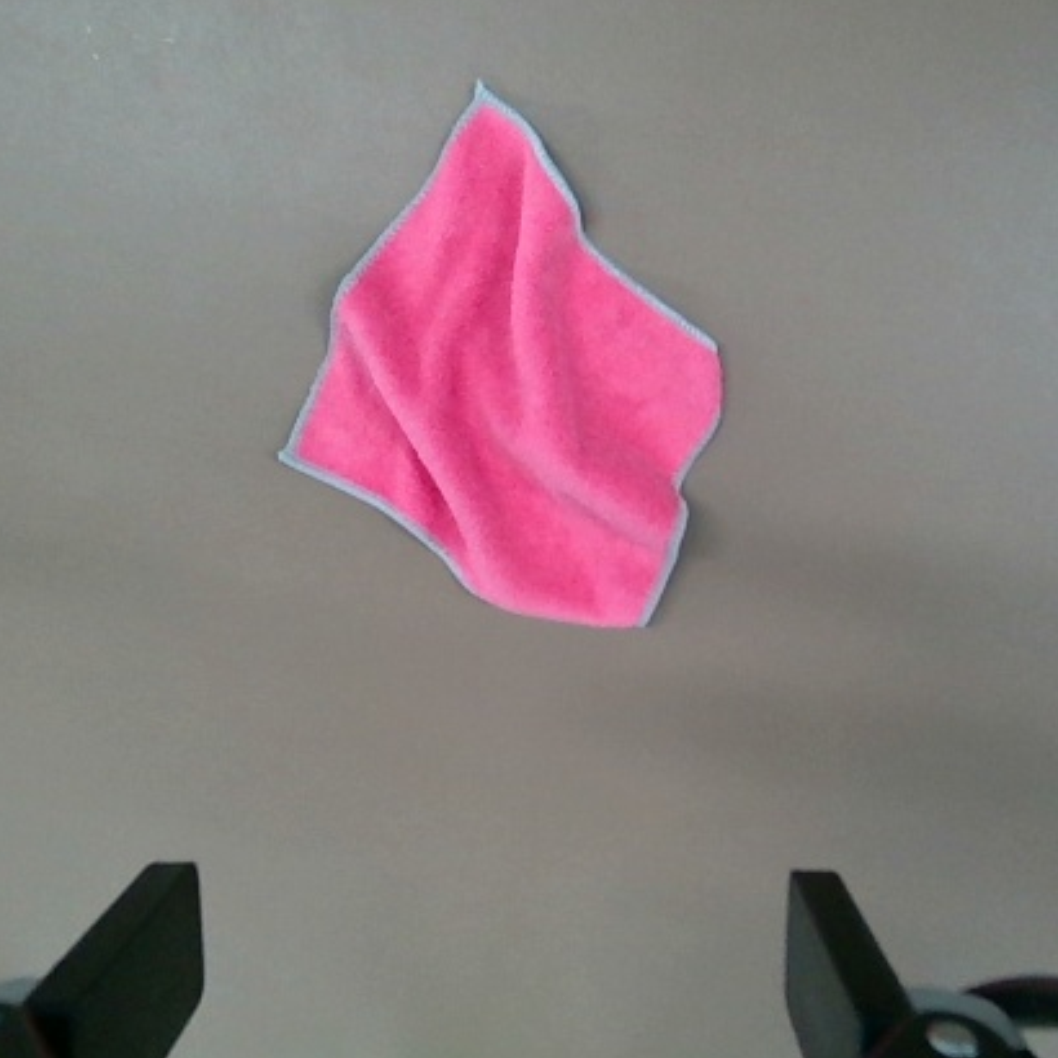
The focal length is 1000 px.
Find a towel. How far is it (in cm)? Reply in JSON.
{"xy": [514, 398], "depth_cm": 52.9}
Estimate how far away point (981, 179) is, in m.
0.500
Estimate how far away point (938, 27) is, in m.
0.484
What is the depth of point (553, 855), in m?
0.598
